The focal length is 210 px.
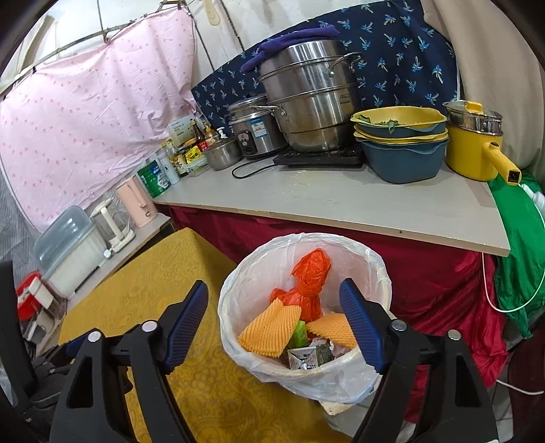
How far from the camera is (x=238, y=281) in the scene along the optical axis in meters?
0.347

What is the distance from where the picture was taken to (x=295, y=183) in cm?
55.3

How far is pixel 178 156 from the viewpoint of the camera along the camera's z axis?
3.577 ft

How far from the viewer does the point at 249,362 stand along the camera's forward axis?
22.0 cm

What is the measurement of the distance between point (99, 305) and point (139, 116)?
104.8 centimetres

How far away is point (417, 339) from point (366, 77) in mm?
910

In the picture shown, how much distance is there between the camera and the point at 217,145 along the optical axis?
0.886 meters

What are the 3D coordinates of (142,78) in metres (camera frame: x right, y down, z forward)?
(-0.779, -0.894, 0.833)

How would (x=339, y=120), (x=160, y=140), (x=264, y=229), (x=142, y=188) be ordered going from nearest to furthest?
(x=339, y=120)
(x=264, y=229)
(x=142, y=188)
(x=160, y=140)

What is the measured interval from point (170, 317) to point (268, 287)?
339 mm

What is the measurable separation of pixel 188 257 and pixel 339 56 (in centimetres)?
64.6

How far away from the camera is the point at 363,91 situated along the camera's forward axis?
0.672 metres

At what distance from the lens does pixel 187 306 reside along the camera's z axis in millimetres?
88

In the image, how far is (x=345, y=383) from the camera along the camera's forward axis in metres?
0.230

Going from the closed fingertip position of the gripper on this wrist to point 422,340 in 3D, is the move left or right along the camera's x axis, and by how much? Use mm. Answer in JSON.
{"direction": "right", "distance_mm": 56}

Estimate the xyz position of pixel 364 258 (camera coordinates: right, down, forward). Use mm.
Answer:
(141, 46, 306)

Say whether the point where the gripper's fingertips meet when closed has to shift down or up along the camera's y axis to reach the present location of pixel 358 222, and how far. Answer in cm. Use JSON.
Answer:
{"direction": "up", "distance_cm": 4.9}

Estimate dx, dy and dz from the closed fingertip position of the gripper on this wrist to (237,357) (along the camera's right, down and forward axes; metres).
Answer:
(-0.046, 0.125, 0.098)

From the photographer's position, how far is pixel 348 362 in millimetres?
188

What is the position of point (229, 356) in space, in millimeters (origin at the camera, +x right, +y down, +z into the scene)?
(-62, 179, 253)

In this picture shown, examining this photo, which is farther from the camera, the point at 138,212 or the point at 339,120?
the point at 138,212

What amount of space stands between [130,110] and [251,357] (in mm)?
1323

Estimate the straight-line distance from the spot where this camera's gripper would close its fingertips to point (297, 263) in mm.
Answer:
270

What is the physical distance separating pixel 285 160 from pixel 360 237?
364 mm

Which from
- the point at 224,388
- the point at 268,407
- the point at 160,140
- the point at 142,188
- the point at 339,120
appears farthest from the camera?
the point at 160,140

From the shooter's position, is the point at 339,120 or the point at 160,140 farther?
the point at 160,140

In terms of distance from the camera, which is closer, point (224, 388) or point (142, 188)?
point (224, 388)
